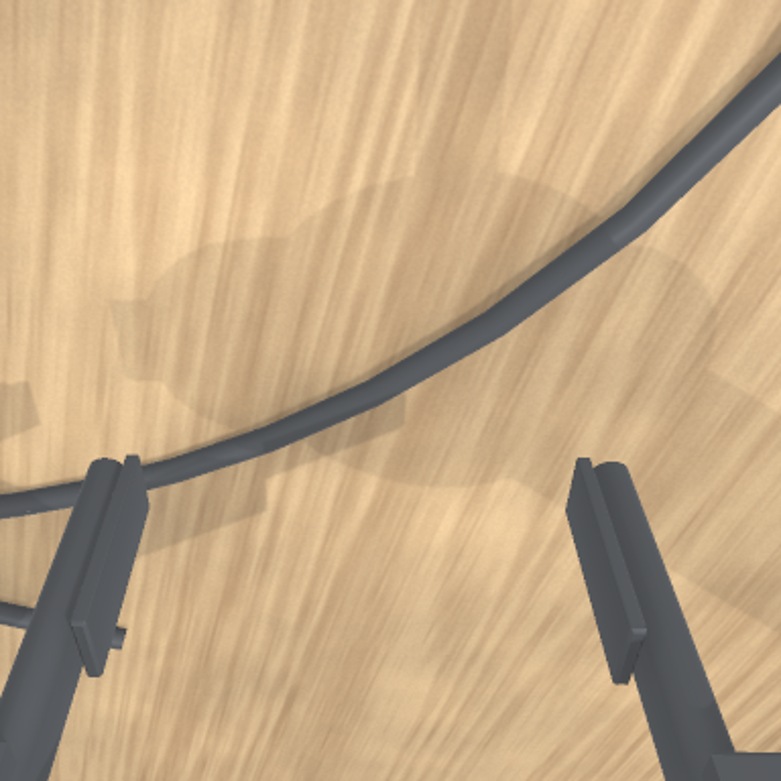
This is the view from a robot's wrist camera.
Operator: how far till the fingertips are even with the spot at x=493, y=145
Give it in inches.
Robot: 1.7 in
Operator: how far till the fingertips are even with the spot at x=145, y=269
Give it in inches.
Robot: 1.8 in
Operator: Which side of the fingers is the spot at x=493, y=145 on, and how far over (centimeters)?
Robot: 2.5 cm right
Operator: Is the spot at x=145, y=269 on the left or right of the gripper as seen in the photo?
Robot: Left
